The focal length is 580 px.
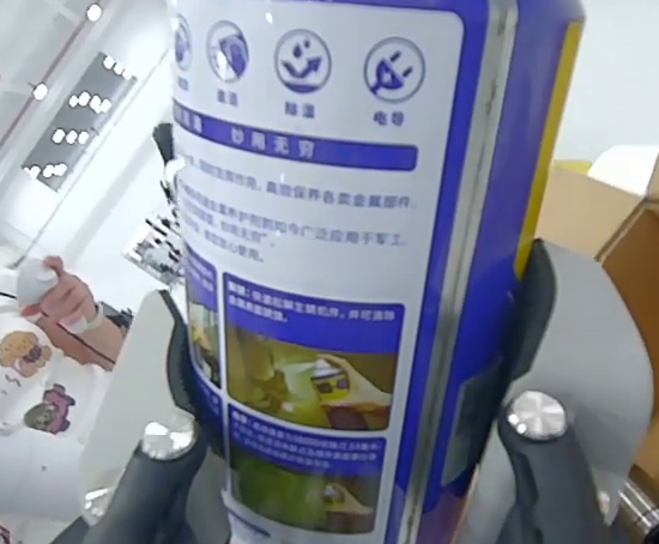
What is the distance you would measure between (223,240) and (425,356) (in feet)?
0.116

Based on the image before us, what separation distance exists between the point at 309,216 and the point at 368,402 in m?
0.031

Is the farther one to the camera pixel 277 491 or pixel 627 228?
pixel 627 228

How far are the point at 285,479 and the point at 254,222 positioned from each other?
4.6 centimetres

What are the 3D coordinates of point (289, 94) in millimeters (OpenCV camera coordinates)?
(-6, -22, 73)

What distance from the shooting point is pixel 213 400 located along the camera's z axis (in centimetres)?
10.0

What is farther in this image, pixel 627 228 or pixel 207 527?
pixel 627 228

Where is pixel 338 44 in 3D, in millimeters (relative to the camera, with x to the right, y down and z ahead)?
(1, -27, 69)

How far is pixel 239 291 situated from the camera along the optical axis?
0.289ft

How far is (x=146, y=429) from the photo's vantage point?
0.087 m

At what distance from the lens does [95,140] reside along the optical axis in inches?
259.53

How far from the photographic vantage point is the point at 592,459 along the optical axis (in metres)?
0.080

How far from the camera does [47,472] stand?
0.573 metres

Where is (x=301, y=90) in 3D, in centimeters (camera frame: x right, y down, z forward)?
(-0.4, -2.2, 7.2)

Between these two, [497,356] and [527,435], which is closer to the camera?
[527,435]

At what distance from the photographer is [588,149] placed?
228.8 cm

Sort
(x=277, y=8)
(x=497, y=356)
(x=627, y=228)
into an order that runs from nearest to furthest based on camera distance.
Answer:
(x=277, y=8)
(x=497, y=356)
(x=627, y=228)

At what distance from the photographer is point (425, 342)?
0.087 meters

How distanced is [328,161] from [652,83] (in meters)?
2.523

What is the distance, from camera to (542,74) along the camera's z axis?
76 mm

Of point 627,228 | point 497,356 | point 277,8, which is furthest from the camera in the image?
point 627,228
